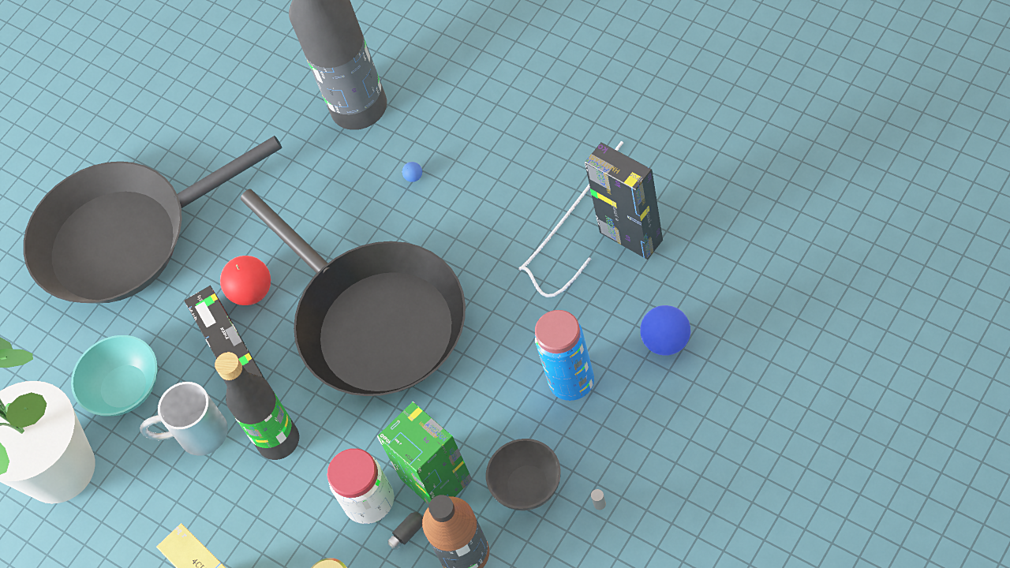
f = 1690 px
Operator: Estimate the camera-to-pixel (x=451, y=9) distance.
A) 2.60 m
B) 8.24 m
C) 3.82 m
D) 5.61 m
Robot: A) 2.60 m
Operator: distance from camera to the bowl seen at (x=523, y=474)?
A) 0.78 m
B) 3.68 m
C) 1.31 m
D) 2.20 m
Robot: D) 2.20 m
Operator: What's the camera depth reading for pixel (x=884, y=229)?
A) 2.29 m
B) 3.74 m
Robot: A) 2.29 m
